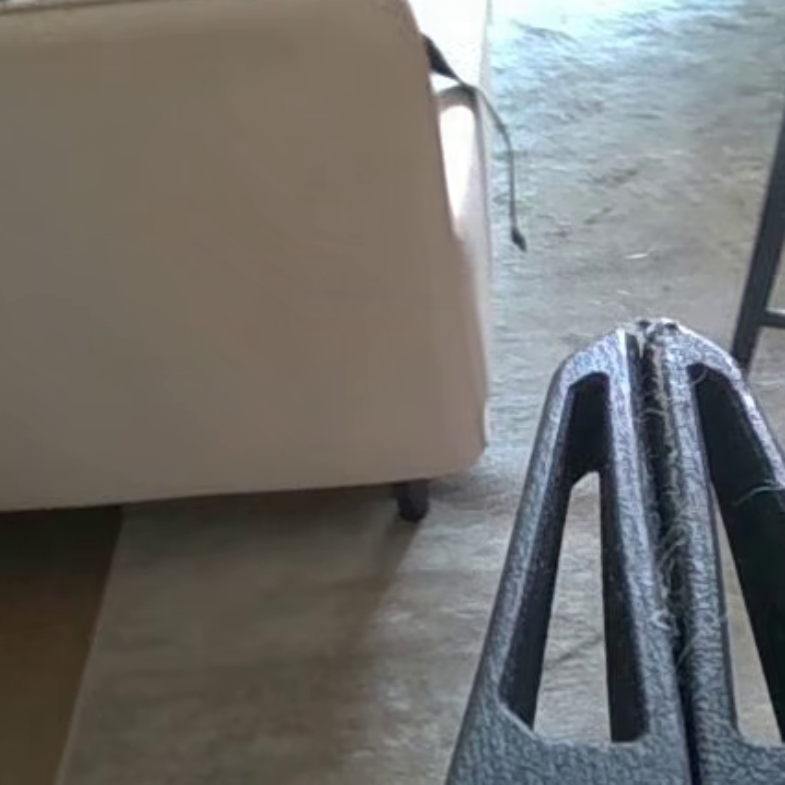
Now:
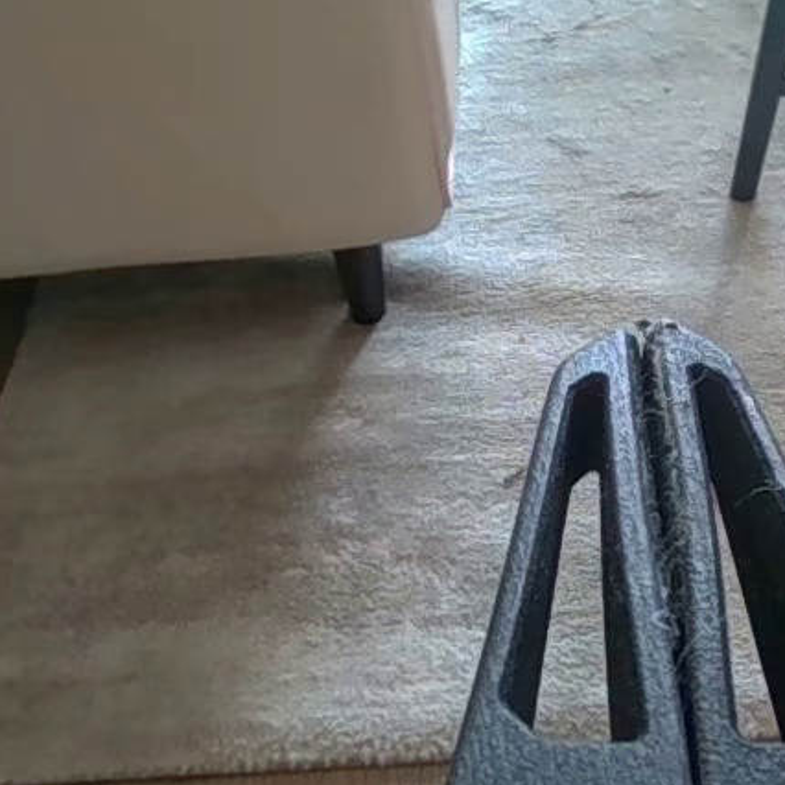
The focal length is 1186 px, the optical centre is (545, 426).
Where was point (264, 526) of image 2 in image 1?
[335, 711]
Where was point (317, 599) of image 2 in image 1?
[382, 779]
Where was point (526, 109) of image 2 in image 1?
[543, 305]
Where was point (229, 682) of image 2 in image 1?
out of view
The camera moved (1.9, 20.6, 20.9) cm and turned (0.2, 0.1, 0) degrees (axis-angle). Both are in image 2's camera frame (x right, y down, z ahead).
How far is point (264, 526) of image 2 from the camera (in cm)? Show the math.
Match in image 1: (335, 711)
Lens distortion: small
Without the rotation = (335, 711) rotated by (-0.2, -0.1, 0) degrees = (333, 715)
Parallax in y = 715 − 526 = 189 px
Pixels from centre = 715 − 426 = 289 px
Depth = (focal length × move down − pixels from centre × move ahead) / parallax = (1186 × 20.6 − 289 × 20.9) / 189 = (24431.6 − 6040.1) / 189 = 18391.5 / 189 = 97.3 cm
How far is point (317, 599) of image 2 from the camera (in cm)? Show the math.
Match in image 1: (382, 779)
Lens distortion: small
Without the rotation = (382, 779) rotated by (-0.2, -0.1, 0) degrees = (380, 784)
Parallax in y = 784 − 599 = 185 px
Pixels from centre = 784 − 426 = 358 px
Depth = (focal length × move down − pixels from centre × move ahead) / parallax = (1186 × 20.6 − 358 × 20.9) / 185 = (24431.6 − 7482.2) / 185 = 16949.4 / 185 = 91.6 cm
